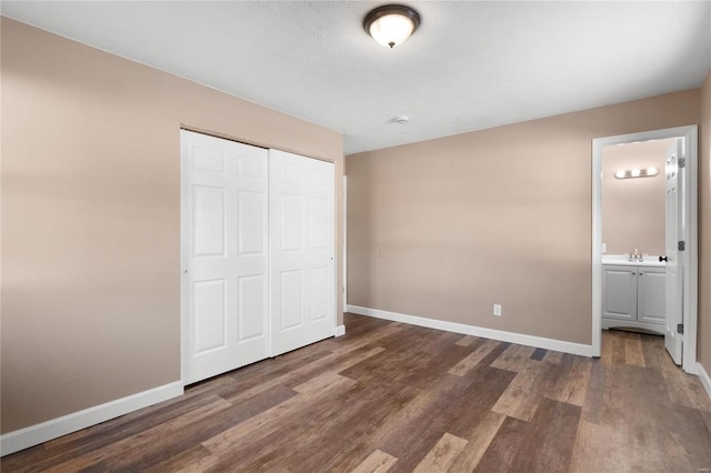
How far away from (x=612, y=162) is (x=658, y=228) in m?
1.07

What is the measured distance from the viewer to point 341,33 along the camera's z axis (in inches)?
84.4

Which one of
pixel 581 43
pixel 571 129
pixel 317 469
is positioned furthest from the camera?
pixel 571 129

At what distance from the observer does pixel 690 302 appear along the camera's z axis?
2947 mm

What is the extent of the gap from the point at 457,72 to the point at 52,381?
3.56 m

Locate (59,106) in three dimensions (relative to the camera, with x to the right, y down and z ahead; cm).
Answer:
(-192, -85, 216)

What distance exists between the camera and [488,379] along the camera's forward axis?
2922mm

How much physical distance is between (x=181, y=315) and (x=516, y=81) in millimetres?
3393

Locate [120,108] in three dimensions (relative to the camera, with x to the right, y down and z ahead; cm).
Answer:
(-170, -93, 241)

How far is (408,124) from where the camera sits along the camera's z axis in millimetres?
3932

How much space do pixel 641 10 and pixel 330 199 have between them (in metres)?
3.06

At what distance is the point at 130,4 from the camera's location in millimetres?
1881

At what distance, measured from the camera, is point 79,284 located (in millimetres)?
2221

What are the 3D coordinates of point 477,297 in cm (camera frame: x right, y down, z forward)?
(152, 76, 416)

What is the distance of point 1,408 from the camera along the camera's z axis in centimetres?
194

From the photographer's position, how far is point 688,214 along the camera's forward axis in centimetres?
294

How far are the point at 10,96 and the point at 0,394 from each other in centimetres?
177

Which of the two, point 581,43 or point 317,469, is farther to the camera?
point 581,43

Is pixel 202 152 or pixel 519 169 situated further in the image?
pixel 519 169

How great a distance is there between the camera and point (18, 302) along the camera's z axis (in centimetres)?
201

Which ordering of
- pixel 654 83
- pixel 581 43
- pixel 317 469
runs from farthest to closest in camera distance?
pixel 654 83, pixel 581 43, pixel 317 469

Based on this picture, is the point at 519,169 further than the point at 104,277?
Yes

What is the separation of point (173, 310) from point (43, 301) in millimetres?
788
